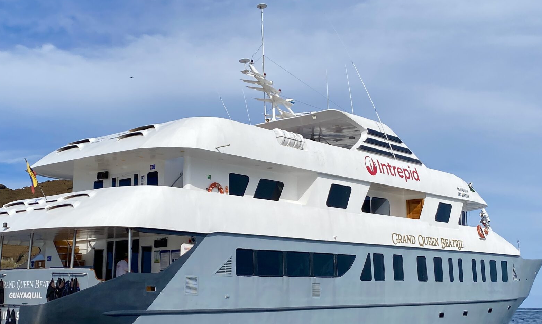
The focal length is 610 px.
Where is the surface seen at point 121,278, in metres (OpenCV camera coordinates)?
(-2.84, 2.20, 11.37)

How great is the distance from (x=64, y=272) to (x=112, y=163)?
3746mm

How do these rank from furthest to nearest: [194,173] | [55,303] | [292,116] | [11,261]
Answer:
[11,261]
[292,116]
[194,173]
[55,303]

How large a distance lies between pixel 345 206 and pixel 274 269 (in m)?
3.60

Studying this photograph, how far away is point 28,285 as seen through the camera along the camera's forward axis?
39.2ft

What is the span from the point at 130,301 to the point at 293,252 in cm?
441

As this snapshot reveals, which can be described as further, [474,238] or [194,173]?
[474,238]

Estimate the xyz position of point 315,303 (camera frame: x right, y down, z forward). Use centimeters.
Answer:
(108, 342, 1475)

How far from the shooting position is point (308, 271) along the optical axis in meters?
14.7

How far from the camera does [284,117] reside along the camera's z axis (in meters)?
19.3

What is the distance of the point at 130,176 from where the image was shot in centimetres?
1486

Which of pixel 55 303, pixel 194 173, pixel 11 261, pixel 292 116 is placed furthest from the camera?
pixel 11 261

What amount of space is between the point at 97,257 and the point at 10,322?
296 centimetres

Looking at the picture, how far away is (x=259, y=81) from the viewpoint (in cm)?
1908

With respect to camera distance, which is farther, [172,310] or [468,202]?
[468,202]

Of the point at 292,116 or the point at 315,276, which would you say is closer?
the point at 315,276

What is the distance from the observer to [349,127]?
18830mm

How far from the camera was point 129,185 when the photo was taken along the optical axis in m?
14.3

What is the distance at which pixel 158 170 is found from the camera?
564 inches

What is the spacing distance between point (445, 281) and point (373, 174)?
4.18m

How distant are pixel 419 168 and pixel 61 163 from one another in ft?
35.5

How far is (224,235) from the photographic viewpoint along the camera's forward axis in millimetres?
12990

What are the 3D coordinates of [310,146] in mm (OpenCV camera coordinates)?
(1002, -396, 15938)
